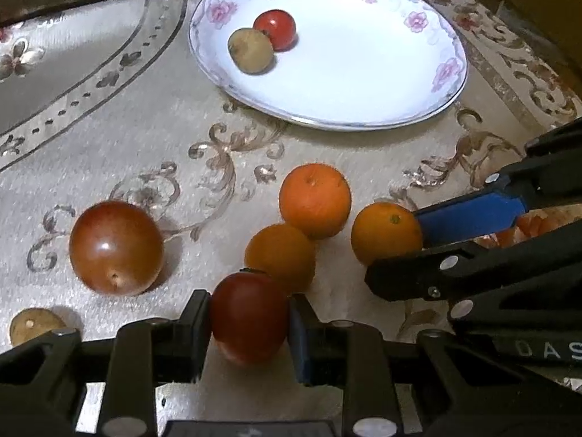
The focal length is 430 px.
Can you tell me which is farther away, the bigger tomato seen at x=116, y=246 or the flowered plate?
flowered plate
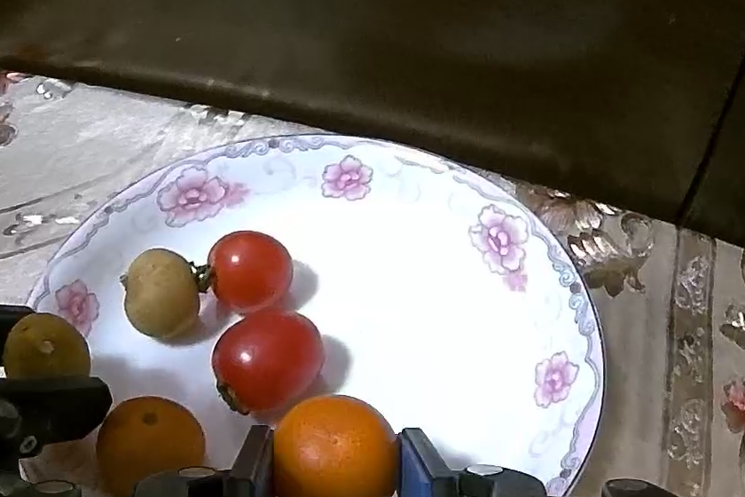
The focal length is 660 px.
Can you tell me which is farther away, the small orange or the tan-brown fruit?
tan-brown fruit
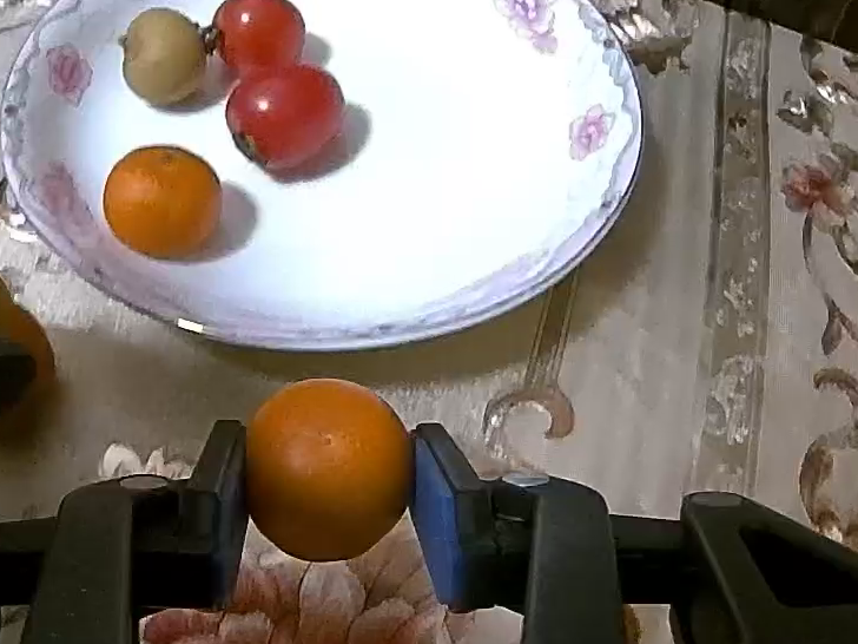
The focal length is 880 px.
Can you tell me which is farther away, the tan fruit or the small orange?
tan fruit
